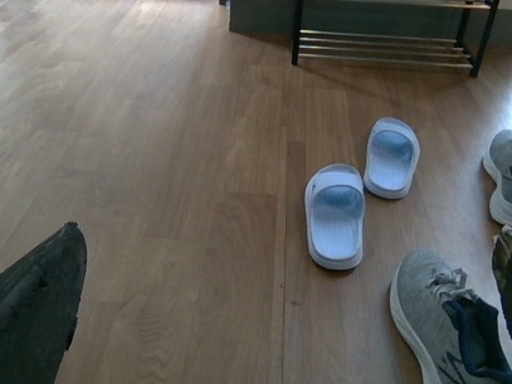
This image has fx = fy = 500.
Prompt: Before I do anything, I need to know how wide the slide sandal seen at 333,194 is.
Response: 8.4 centimeters

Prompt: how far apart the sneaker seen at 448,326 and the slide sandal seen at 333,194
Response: 27.1 centimeters

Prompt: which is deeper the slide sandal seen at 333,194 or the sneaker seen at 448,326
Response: The slide sandal

